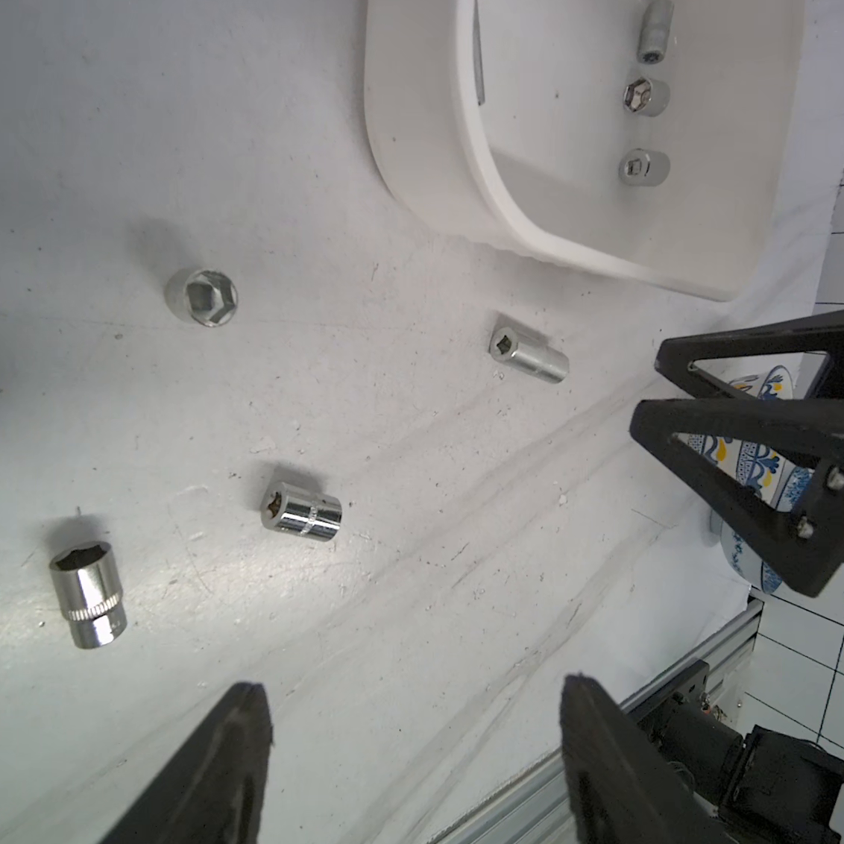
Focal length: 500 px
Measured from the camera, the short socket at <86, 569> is 142 millimetres away.
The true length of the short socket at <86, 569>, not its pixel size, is 28 millimetres.
